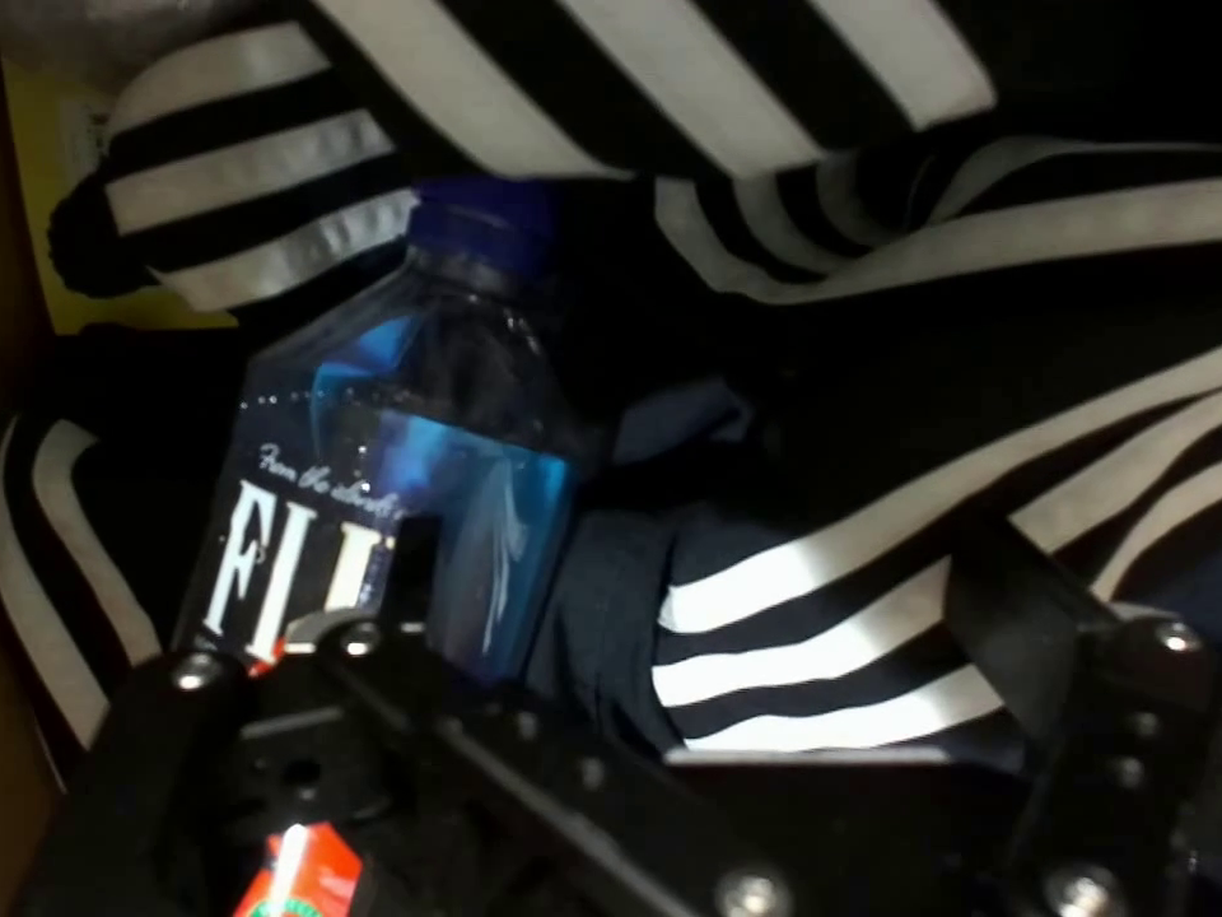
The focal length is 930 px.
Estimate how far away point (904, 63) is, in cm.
11.0
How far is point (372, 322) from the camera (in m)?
0.161
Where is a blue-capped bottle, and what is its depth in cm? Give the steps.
Location: (406, 418)
Edges: (246, 383), (581, 474)
Size in the image = √((581 − 246)² + (474 − 383)²) = 347 px
Physical size ≈ 6.3 cm
Depth = focal length × physical size / size in the image = 930 × 6.3 / 347 = 16.9 cm
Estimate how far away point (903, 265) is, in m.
0.176
